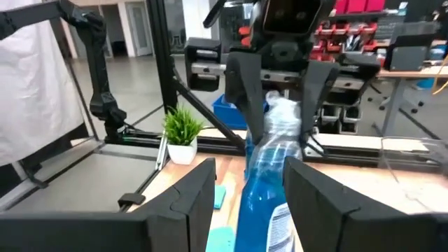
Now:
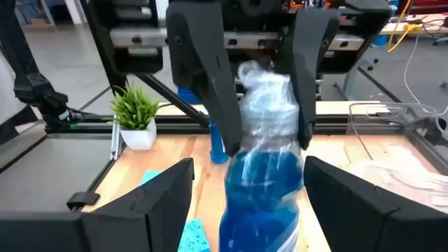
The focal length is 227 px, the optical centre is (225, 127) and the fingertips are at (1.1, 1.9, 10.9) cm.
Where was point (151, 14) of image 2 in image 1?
[217, 55]
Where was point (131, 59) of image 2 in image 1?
[199, 80]
